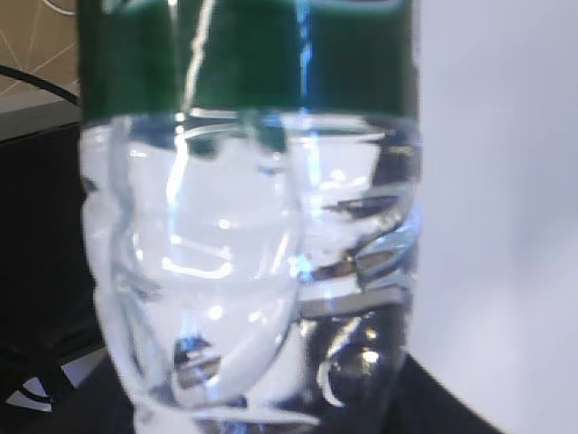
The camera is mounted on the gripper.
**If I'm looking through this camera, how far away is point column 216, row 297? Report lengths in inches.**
About 3.1in.

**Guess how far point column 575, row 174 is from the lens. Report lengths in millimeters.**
About 289mm.

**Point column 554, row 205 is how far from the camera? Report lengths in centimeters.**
About 29.1cm.

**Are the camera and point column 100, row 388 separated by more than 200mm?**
No.

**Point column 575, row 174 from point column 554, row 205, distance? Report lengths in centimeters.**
About 1.8cm.

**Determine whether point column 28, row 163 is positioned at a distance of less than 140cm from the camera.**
Yes.

